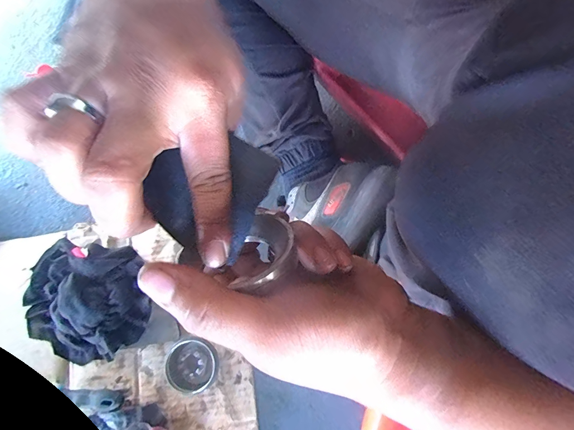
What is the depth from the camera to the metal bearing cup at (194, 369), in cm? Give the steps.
Edges: (191, 336), (191, 394)
Actual span across the line of sight ≈ 8.2 cm
Apparent span = 394 − 336 = 58 px
Focal length ≈ 340 px
Distance from the camera = focal length × actual span / apparent span = 340 × 8.2 / 58 = 48.1 cm
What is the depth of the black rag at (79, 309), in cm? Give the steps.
Edges: (22, 301), (151, 301)
Actual span across the line of sight ≈ 19.0 cm
Apparent span = 151 − 22 = 129 px
Distance from the camera = focal length × actual span / apparent span = 340 × 19.0 / 129 = 50.1 cm
